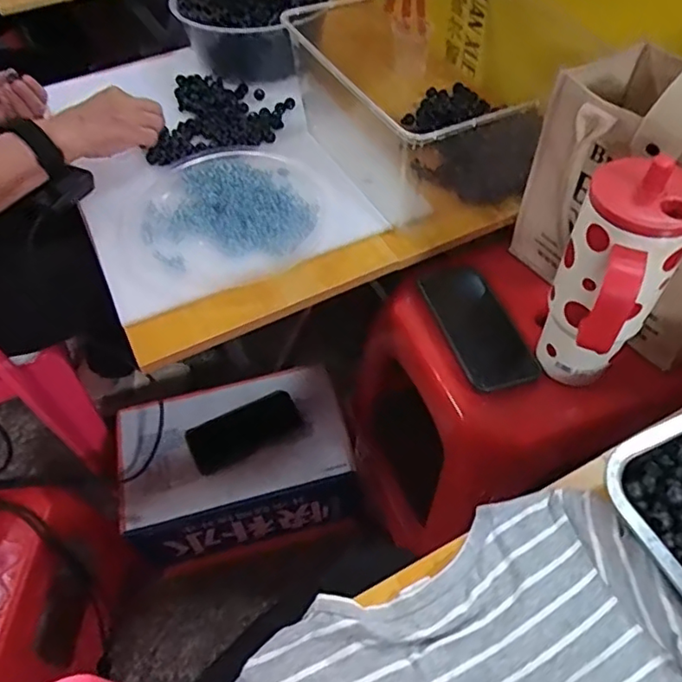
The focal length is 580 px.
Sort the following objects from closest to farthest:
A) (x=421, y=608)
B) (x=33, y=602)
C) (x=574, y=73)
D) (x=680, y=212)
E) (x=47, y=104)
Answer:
(x=421, y=608) < (x=680, y=212) < (x=574, y=73) < (x=33, y=602) < (x=47, y=104)

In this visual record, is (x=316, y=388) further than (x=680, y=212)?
Yes

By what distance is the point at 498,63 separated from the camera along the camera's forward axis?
859mm

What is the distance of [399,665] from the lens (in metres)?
0.371

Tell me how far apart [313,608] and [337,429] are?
1.507 feet

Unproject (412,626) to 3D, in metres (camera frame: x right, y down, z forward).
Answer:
(0.047, 0.187, 0.383)

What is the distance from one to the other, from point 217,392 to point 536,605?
0.610 metres

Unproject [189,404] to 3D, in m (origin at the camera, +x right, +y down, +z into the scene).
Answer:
(-0.228, 0.096, 0.883)

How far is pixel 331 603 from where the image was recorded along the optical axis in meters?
0.386

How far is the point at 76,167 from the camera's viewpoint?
0.661 m

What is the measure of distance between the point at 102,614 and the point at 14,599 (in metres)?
0.106

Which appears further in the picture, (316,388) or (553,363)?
(316,388)

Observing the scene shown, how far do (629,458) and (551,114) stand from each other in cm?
34.7

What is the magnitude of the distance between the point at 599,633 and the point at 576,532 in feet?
0.212

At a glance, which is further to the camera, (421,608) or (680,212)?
(680,212)

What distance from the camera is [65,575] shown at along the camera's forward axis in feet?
2.752

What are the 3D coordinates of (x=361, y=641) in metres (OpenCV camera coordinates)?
(0.013, 0.195, 0.379)

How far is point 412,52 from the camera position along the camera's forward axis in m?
0.892

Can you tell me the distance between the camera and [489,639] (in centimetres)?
37.7

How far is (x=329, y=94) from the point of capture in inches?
31.30

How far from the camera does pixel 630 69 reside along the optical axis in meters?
0.592

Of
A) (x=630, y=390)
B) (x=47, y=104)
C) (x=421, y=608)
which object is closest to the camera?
(x=421, y=608)

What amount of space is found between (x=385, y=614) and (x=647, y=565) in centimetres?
17.5
